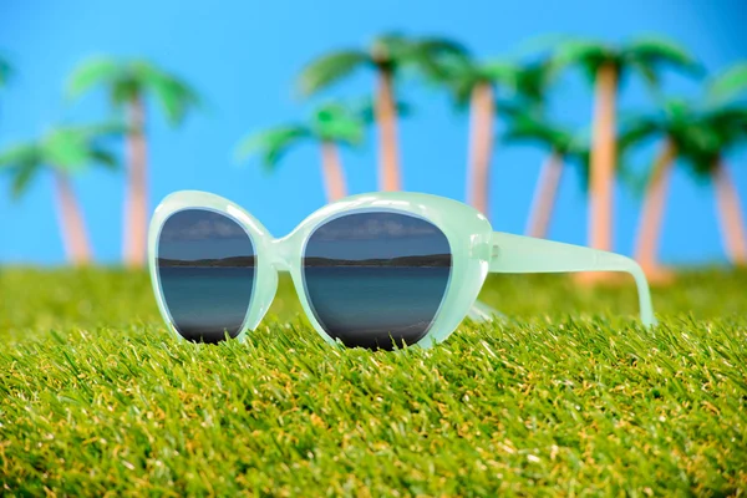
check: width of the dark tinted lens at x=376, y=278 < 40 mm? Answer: No.
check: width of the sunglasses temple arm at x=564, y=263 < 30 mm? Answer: Yes.
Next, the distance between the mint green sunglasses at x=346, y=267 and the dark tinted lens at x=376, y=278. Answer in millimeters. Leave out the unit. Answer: 13
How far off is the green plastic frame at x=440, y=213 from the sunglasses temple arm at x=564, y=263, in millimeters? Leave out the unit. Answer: 51
